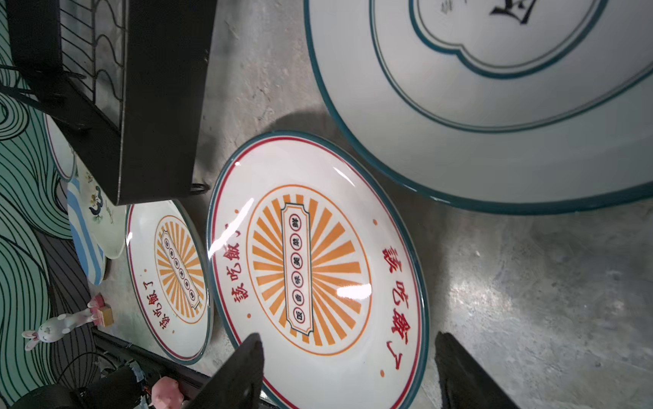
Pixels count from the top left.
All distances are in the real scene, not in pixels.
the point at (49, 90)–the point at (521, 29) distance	19.6in
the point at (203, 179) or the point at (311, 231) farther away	the point at (203, 179)
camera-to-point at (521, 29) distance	4.0in
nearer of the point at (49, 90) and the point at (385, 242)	the point at (385, 242)
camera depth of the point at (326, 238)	7.2in
